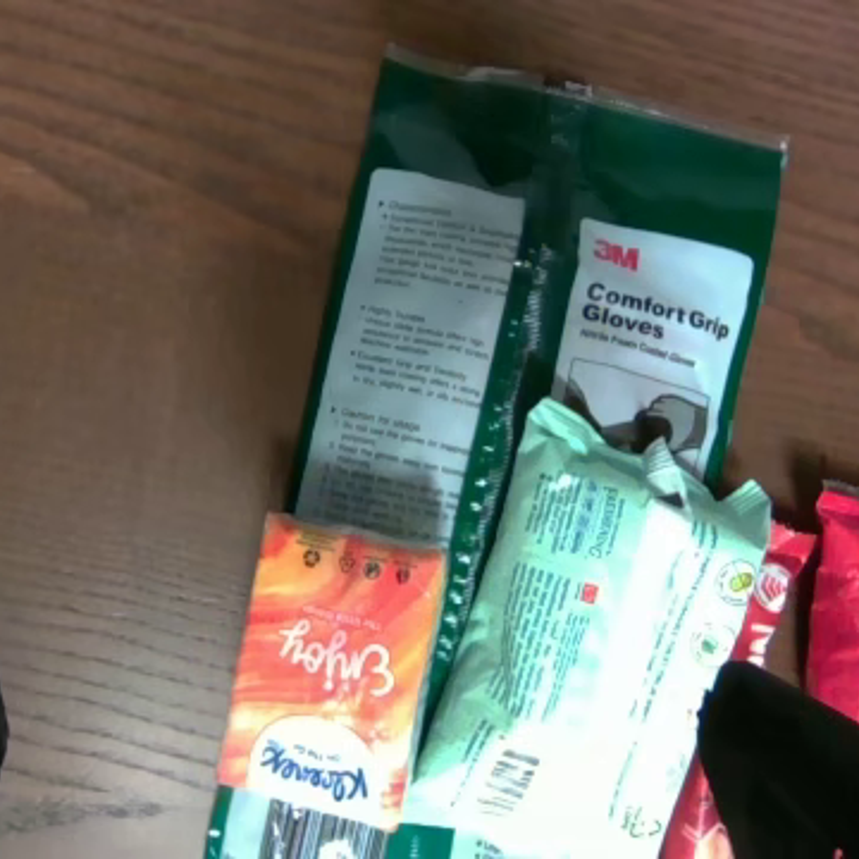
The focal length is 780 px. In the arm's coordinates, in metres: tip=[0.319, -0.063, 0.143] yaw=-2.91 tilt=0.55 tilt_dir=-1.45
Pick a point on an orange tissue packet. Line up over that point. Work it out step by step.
Orange tissue packet: at (332, 664)
Going straight down, the gripper lands at: (313, 596)
Error right in the image ~ 0.005 m
Error up in the image ~ -0.018 m
Image right, in the arm's axes = (cos(yaw), sin(yaw)) = (cos(-2.91), sin(-2.91)) = (-0.973, -0.230)
Image up, in the arm's axes = (-sin(yaw), cos(yaw)) = (0.230, -0.973)
Move = error right * image right + error up * image up = 0.005 * (-0.973, -0.230) + (-0.018) * (0.230, -0.973) = (-0.009, 0.016) m
Goal = tip + move = (0.319, -0.063) + (-0.009, 0.016) = (0.310, -0.047) m
Distance to move = sqrt((-0.009)**2 + 0.016**2) = 0.018 m
Already lined up (within 0.02 m)? 0.018 < 0.02, so yes
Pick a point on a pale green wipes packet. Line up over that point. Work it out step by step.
Pale green wipes packet: at (623, 559)
Going straight down, the gripper lands at: (313, 596)
Error right in the image ~ 0.085 m
Error up in the image ~ 0.010 m
Image right, in the arm's axes = (cos(yaw), sin(yaw)) = (cos(-2.91), sin(-2.91)) = (-0.973, -0.230)
Image up, in the arm's axes = (-sin(yaw), cos(yaw)) = (0.230, -0.973)
Move = error right * image right + error up * image up = 0.085 * (-0.973, -0.230) + 0.010 * (0.230, -0.973) = (-0.080, -0.029) m
Goal = tip + move = (0.319, -0.063) + (-0.080, -0.029) = (0.239, -0.092) m
Distance to move = sqrt((-0.080)**2 + (-0.029)**2) = 0.085 m
Already lined up (within 0.02 m)? 0.085 >= 0.02, so no
